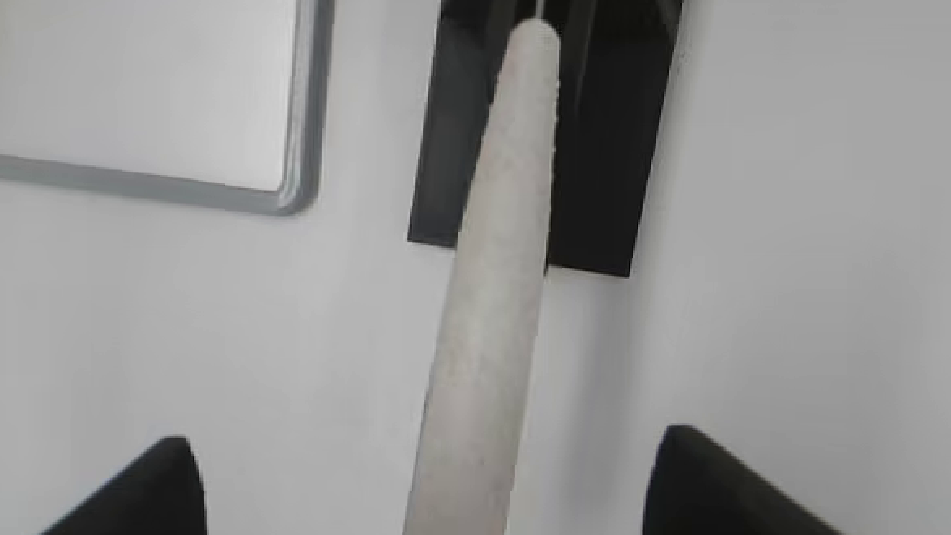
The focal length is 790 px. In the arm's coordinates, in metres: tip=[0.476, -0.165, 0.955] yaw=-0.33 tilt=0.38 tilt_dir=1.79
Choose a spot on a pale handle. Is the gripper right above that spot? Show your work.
Pale handle: pixel (472, 378)
Where the gripper would land: (453, 456)
Error right in the image ≈ 0.004 m
Error up in the image ≈ 0.014 m
Image right, in the arm's axes = (cos(yaw), sin(yaw)) = (cos(-0.33), sin(-0.33)) = (0.946, -0.324)
Image up, in the arm's axes = (-sin(yaw), cos(yaw)) = (0.324, 0.946)
Move = error right × image right + error up × image up = 0.004 × (0.946, -0.324) + 0.014 × (0.324, 0.946) = (0.008, 0.012) m
Target = tip + move = (0.476, -0.165) + (0.008, 0.012) = (0.484, -0.153) m
Distance to move = √(0.008² + 0.012²) = 0.014 m
Lined up (within 0.02 m)? 0.014 < 0.02, so yes
